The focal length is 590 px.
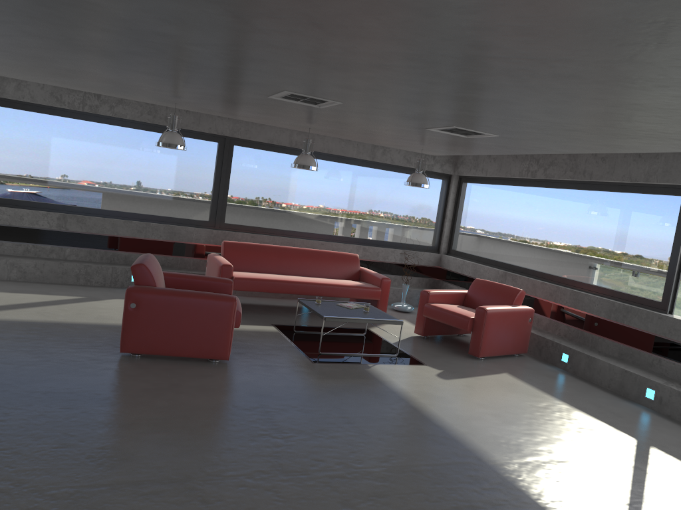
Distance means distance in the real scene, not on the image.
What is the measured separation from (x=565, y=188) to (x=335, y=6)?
6658mm

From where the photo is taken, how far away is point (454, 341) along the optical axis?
8.24 meters

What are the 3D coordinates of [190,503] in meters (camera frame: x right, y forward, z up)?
(-0.83, 3.26, -1.37)

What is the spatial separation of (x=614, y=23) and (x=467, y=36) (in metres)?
0.69

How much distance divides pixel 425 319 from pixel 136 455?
16.5ft

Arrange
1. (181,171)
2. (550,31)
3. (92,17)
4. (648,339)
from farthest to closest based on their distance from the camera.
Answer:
(181,171) → (648,339) → (92,17) → (550,31)

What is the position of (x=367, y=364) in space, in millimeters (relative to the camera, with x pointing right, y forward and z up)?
(297, 6499, -1206)

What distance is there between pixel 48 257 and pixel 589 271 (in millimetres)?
7630

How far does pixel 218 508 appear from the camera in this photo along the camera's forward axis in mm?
3247

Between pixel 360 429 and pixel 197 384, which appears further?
pixel 197 384

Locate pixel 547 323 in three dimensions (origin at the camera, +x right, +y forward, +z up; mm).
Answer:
(2947, 8390, -970)

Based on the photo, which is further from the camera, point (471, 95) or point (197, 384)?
point (197, 384)

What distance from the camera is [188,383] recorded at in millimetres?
5112

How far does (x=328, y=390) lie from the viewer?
5459 millimetres

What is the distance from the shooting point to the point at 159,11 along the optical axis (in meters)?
3.20

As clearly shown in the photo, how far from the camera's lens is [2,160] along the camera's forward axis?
8.28m

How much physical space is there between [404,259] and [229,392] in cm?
622

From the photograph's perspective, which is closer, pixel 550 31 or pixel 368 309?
pixel 550 31

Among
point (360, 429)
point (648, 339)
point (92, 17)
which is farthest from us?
point (648, 339)

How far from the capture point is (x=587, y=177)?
26.1ft

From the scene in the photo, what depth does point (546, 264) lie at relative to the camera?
8766 millimetres

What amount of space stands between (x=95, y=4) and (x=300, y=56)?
48.5 inches

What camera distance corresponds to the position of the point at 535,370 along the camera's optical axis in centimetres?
728
